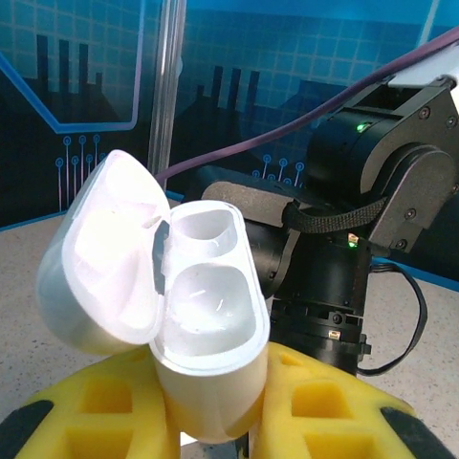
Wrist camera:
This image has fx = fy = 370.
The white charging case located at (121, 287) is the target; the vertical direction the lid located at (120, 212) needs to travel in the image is down.
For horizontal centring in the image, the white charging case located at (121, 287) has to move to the right.
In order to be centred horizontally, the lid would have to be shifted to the right.
